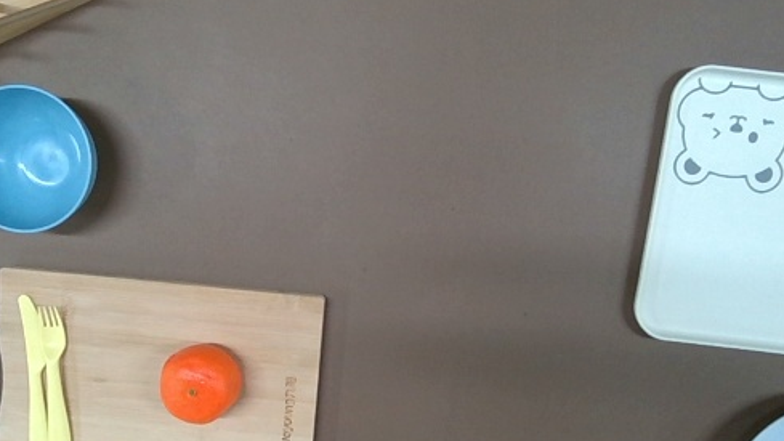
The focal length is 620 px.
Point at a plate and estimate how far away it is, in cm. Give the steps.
Position in the image: (743, 260)
Endpoints: (737, 346), (769, 72)
Apparent size = sqrt((769 - 737)^2 + (346 - 72)^2) = 276 px
True size: about 26.7 cm
Distance from the camera = focal length * true size / apparent size = 620 * 26.7 / 276 = 60.0 cm
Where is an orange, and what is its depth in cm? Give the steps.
Position in the image: (201, 376)
Endpoints: (161, 384), (242, 384)
Apparent size = 242 - 161 = 81 px
True size: about 7.6 cm
Distance from the camera = focal length * true size / apparent size = 620 * 7.6 / 81 = 58.2 cm
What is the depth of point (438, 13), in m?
0.590
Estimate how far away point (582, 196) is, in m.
0.608
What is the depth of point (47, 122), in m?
0.593
